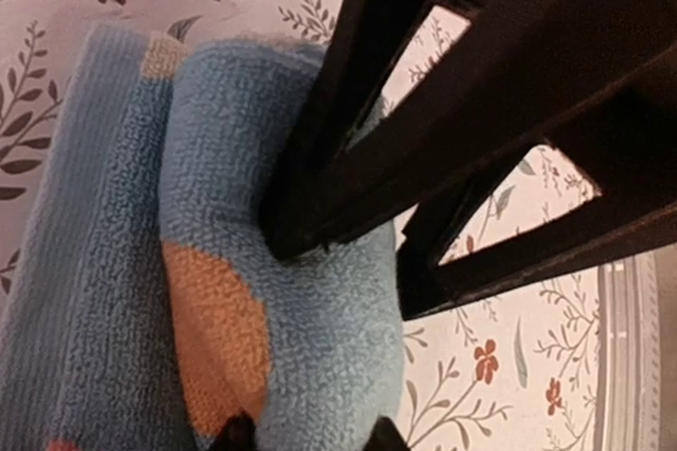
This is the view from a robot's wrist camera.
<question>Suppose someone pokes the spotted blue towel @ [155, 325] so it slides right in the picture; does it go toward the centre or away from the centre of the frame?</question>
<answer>Toward the centre</answer>
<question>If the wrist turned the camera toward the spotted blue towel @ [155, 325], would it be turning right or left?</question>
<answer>Left</answer>
